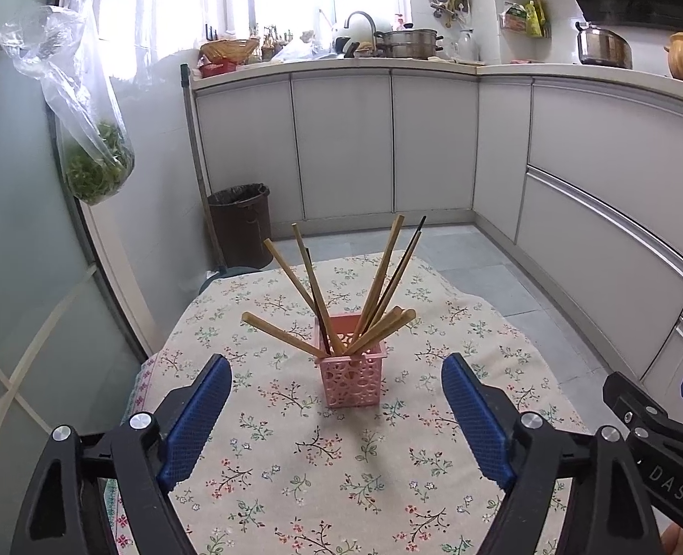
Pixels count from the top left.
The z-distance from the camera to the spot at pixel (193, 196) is 1043mm.
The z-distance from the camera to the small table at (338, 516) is 248mm.
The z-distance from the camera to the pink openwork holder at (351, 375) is 339mm.
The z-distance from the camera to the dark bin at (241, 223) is 1063mm.
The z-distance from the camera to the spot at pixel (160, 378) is 411mm.
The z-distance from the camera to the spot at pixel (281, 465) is 303mm.
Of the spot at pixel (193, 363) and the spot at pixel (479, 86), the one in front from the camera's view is the spot at pixel (193, 363).
